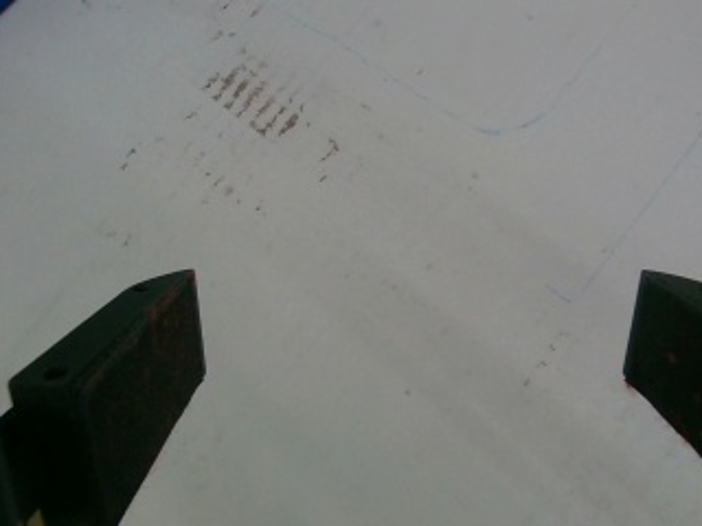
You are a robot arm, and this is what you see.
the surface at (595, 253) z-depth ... 27.7 cm
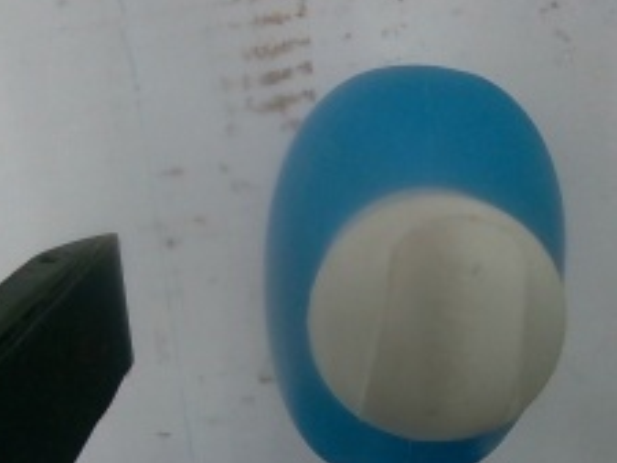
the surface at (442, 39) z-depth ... 25.6 cm
